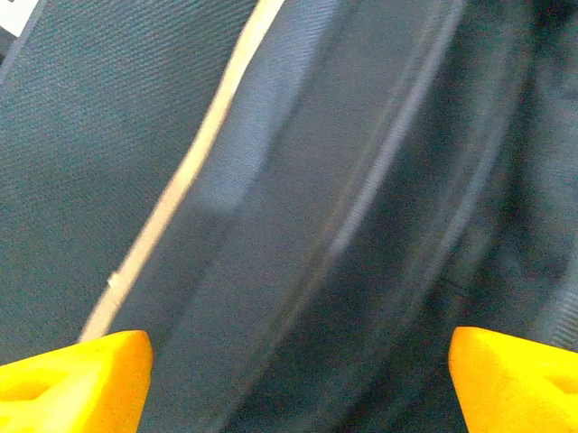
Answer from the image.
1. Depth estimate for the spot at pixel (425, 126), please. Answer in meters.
0.116 m
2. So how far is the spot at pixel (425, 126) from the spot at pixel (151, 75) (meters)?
0.109 m
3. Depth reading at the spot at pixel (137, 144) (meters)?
0.142 m
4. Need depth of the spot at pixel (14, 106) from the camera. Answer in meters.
0.151 m
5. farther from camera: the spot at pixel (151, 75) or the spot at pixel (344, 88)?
the spot at pixel (151, 75)
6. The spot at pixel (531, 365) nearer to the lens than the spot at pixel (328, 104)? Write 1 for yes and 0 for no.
1
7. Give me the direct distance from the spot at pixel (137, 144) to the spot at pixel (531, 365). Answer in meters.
0.144 m
